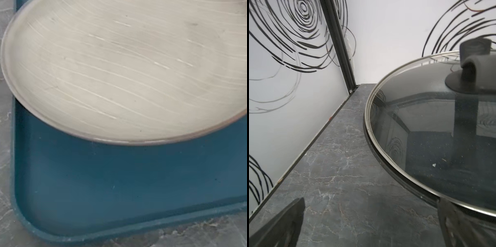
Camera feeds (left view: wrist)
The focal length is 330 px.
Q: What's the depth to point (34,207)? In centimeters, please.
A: Roughly 18.6 cm
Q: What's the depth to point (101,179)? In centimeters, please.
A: Roughly 19.8 cm
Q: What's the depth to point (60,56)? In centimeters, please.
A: Roughly 25.7 cm
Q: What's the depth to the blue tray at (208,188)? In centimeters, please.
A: Roughly 19.4 cm
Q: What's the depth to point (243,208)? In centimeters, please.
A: Roughly 18.0 cm
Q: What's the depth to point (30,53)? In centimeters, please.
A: Roughly 25.3 cm
